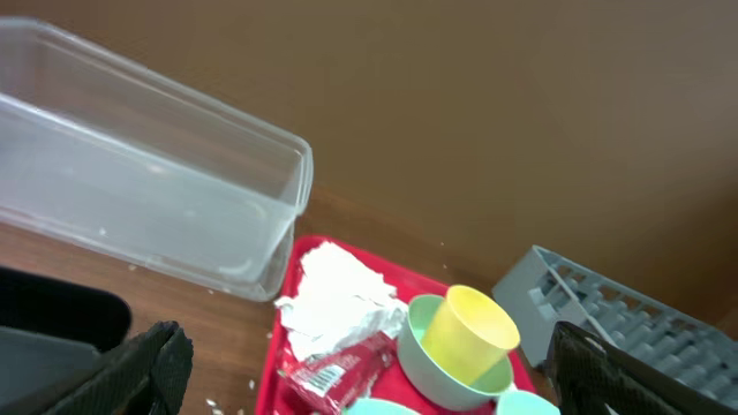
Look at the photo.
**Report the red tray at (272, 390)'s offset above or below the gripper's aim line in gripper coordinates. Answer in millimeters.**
In the gripper's frame, the vertical correction needed to align with the red tray at (272, 390) is 169 millimeters down.

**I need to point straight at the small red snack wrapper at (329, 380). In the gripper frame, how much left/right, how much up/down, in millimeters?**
The gripper should go 30 millimeters left and 168 millimeters down.

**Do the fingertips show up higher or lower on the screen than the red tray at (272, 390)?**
In the shot, the fingertips appear higher than the red tray at (272, 390).

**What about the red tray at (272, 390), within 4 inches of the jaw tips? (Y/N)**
N

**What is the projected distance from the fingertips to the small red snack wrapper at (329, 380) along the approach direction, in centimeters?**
The small red snack wrapper at (329, 380): 12.4 centimeters.

